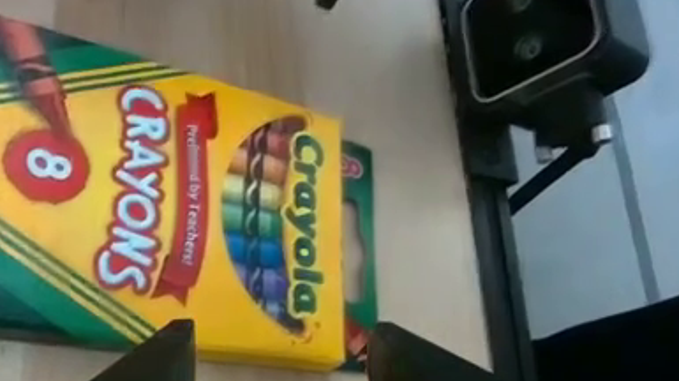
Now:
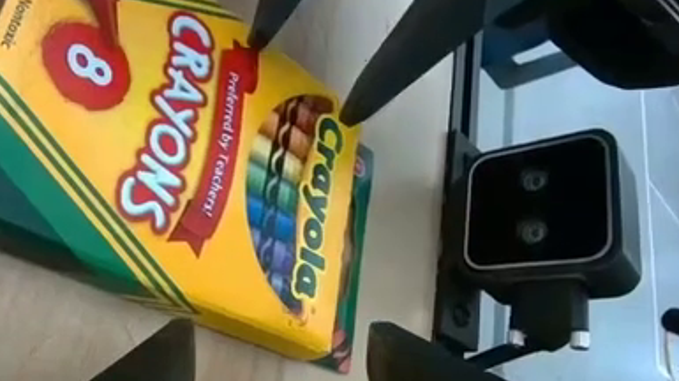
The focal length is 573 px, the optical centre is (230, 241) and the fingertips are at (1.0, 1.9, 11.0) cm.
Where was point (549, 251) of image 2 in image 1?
[547, 60]
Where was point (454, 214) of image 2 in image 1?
[457, 59]
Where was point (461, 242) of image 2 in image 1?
[468, 83]
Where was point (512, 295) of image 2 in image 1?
[535, 117]
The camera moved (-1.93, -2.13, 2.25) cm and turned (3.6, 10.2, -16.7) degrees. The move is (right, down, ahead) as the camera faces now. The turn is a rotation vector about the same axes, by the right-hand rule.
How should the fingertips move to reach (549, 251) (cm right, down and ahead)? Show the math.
In image 1: (547, 60)
Lens distortion: small
Without the rotation = (547, 60) rotated by (-3.6, -10.2, 16.7) degrees = (452, 186)
Shift in x = 452 - 549 = -97 px
Pixels from centre = 452 - 230 = 222 px
Depth = (focal length * move right - pixels from centre * move ahead) / shift = (573 * (-1.93) - 222 * 2.25) / (-97) = (-1105.89 - 499.5) / (-97) = -1605.39 / (-97) = 16.6 cm
Right of the camera = (x - centre x) * depth / focal length = (549 - 230) * 16.6 / 573 = 9.2 cm
Down from the camera = (y - centre y) * depth / focal length = (251 - 241) * 16.6 / 573 = 0.3 cm
Offset = (right, down, depth) - fingertips = (9.2, 0.3, 16.6) - (1.0, 1.9, 11.0) = (8.2, -1.6, 5.6) cm
Between the fingers? no
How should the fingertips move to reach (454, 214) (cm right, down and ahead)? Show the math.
In image 1: (457, 59)
Lens distortion: small
Without the rotation = (457, 59) rotated by (-3.6, -10.2, 16.7) degrees = (378, 160)
Shift in x = 378 - 454 = -76 px
Pixels from centre = 378 - 230 = 148 px
Depth = (focal length * move right - pixels from centre * move ahead) / shift = (573 * (-1.93) - 148 * 2.25) / (-76) = (-1105.89 - 333) / (-76) = -1438.89 / (-76) = 18.9 cm
Right of the camera = (x - centre x) * depth / focal length = (454 - 230) * 18.9 / 573 = 7.4 cm
Down from the camera = (y - centre y) * depth / focal length = (214 - 241) * 18.9 / 573 = -0.9 cm
Offset = (right, down, depth) - fingertips = (7.4, -0.9, 18.9) - (1.0, 1.9, 11.0) = (6.4, -2.8, 7.9) cm
Between the fingers? no
